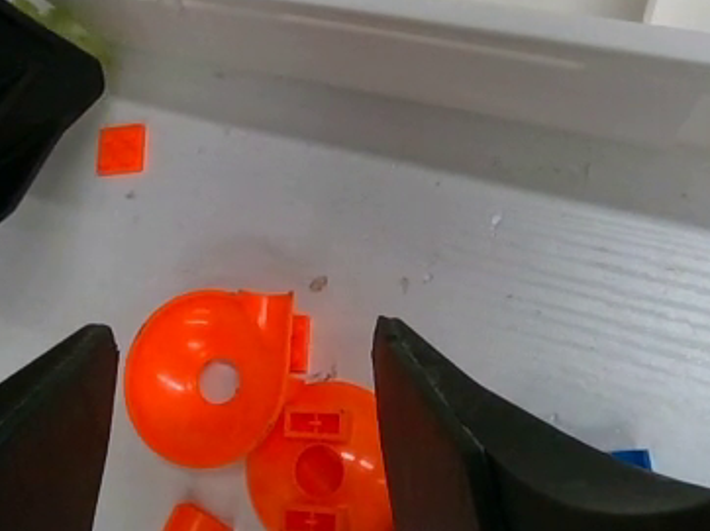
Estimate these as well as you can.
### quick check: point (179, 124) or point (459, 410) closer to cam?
Point (459, 410).

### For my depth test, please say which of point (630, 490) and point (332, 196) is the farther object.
Point (332, 196).

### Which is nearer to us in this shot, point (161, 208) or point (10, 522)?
Point (10, 522).

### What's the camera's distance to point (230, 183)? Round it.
0.24 m.

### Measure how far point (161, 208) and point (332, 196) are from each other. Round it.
0.06 m.

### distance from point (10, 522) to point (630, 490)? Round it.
0.07 m.

